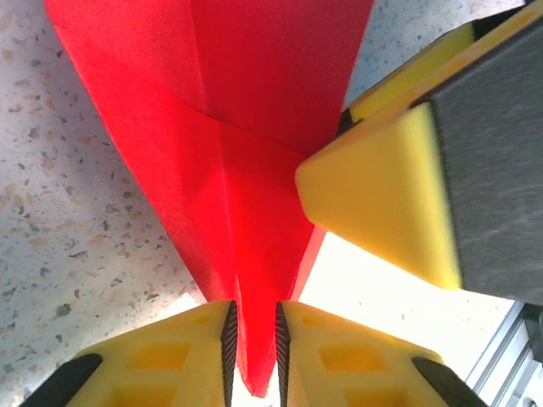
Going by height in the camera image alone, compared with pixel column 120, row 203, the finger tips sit lower.
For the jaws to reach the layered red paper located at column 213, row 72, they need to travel 1.3 centimeters to the left, 5.6 centimeters up and 4.1 centimeters forward.
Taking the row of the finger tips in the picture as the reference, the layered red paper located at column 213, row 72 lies above it.
